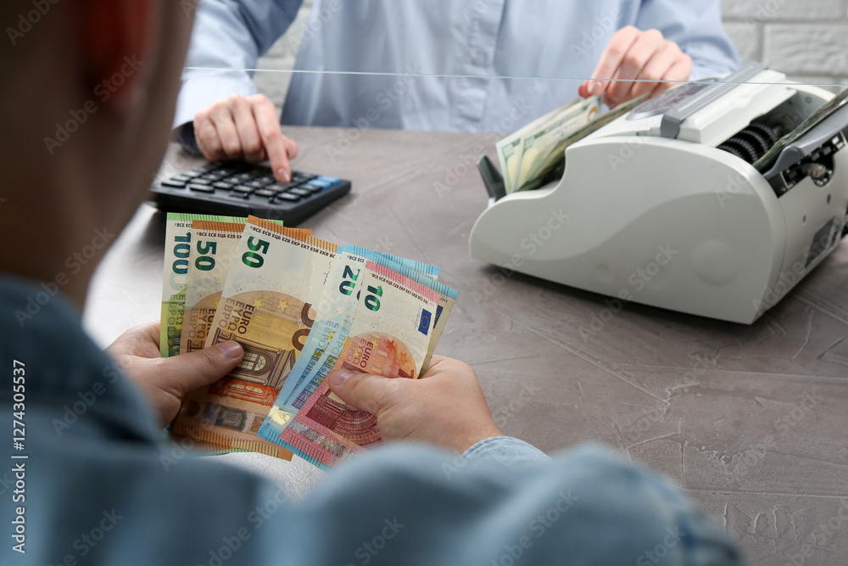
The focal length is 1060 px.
Before the grasp: does the 50 euro banknote at (259,331) fit within a 14 cm grip aperture? Reply YES or NO. Answer: YES.
bigger one? the black calculator at (248,192) vs the 50 euro banknote at (259,331) Answer: black calculator
The black calculator at (248,192) and the 50 euro banknote at (259,331): which of them is farther from the lens? Answer: black calculator
